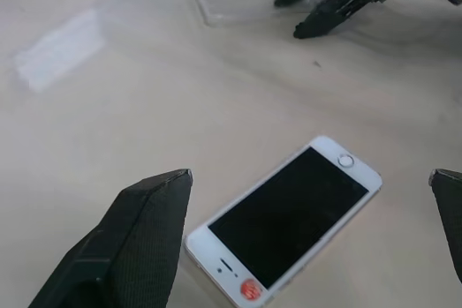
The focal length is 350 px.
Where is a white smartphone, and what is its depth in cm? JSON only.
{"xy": [263, 238], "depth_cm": 18.8}
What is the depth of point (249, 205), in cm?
19.8
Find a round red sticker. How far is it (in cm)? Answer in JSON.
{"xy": [251, 291], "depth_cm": 17.0}
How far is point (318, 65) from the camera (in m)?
0.280
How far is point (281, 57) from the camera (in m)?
0.283
